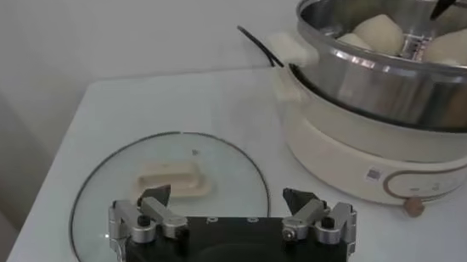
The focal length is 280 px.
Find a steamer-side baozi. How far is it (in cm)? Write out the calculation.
Pixel: (378, 30)
Edges: (366, 20), (400, 50)
Apparent span = √((400 − 366)² + (50 − 20)²) = 45 px
Actual span ≈ 6.7 cm
Depth = focal length × actual span ÷ apparent span = 280 × 6.7 ÷ 45 = 41.7 cm
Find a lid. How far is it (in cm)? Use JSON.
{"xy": [234, 197], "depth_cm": 40.8}
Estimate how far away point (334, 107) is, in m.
0.34
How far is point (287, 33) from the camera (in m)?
0.38
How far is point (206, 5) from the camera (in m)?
0.59
